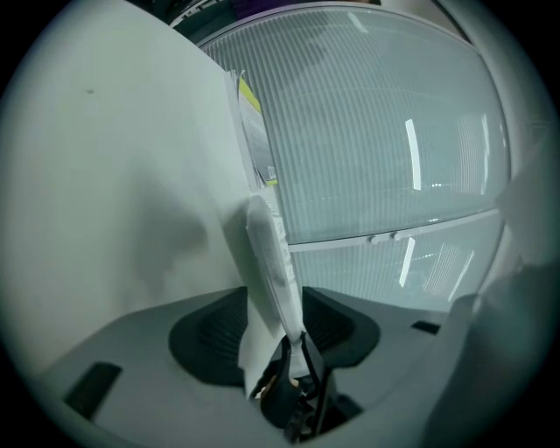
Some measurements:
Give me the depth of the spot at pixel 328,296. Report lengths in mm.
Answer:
About 72 millimeters from the camera.
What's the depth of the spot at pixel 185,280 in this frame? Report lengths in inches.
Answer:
It's roughly 3.3 inches from the lens.
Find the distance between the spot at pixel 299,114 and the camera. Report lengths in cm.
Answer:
I'd estimate 29.5 centimeters.
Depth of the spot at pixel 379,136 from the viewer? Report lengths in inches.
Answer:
Looks like 11.9 inches.
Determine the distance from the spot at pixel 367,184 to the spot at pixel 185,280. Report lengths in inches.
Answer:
Roughly 19.0 inches in a straight line.
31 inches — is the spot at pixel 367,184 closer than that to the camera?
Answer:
Yes
